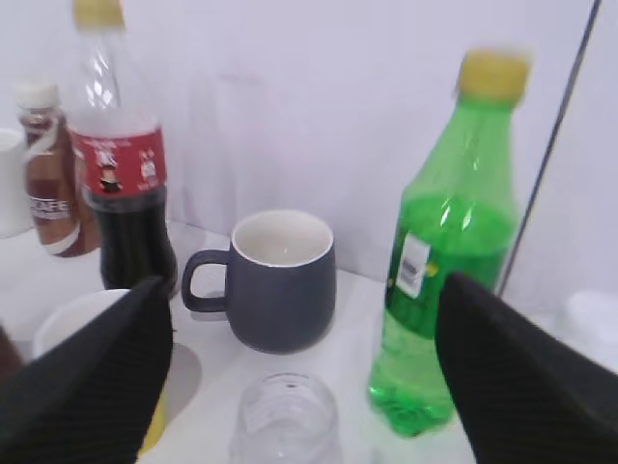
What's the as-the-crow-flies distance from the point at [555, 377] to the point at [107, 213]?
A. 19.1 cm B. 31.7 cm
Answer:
B
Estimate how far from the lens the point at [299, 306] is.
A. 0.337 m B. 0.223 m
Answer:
A
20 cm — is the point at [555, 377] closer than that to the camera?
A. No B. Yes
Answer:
B
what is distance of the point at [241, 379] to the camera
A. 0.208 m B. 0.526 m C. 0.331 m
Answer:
C
